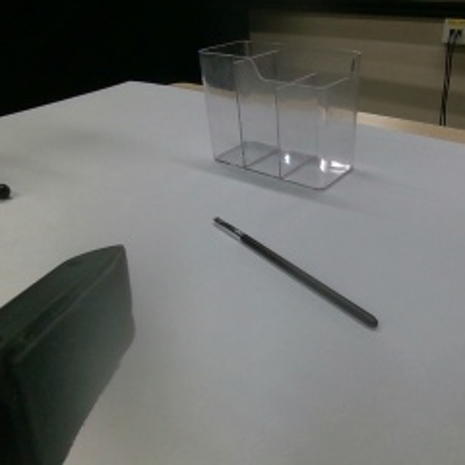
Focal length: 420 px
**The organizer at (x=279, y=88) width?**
Just about 131 mm.

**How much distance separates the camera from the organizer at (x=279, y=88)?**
320 mm.

